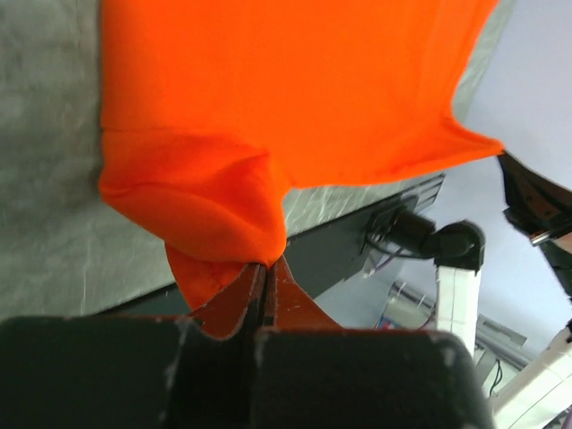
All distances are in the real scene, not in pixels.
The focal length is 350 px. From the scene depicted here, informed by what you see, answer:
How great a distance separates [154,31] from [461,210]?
789 millimetres

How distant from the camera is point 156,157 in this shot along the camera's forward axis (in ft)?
0.57

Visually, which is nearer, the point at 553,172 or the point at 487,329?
the point at 553,172

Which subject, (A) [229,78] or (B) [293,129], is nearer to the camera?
(A) [229,78]

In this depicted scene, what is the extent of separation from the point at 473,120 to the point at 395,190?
326mm

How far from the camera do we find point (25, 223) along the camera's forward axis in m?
0.15

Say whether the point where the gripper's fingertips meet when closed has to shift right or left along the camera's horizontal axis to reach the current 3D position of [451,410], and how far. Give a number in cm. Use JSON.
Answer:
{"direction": "right", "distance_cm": 2.0}

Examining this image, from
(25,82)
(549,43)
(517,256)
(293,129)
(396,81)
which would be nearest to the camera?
(25,82)

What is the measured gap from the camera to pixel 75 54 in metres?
0.13

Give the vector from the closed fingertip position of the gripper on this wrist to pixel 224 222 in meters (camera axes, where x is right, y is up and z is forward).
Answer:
(-0.020, 0.015, 0.002)

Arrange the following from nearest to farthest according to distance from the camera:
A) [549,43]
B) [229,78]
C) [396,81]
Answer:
[229,78] < [396,81] < [549,43]

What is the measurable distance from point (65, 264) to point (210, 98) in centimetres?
11.1

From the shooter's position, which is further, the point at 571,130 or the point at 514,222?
the point at 571,130

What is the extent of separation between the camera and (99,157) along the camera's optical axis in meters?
0.16

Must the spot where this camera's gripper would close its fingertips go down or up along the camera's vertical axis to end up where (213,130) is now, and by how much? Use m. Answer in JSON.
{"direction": "up", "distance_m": 0.066}

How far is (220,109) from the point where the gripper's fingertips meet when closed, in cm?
9.4

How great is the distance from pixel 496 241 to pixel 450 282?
0.33 m

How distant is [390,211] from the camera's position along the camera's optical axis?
53.9cm

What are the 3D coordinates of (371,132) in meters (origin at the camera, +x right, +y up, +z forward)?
(0.087, 0.084, 0.349)

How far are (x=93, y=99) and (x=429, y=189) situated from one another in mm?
711

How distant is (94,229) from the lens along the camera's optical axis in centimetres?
17.4

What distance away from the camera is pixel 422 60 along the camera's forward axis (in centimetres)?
36.1

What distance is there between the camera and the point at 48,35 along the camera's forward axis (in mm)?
125

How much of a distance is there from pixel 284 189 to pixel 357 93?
4.26 inches

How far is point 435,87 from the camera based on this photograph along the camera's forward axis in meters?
0.41

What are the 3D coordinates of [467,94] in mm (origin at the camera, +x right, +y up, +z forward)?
(341, 228, 645)

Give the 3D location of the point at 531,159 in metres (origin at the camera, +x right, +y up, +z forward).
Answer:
(0.486, 0.113, 0.681)
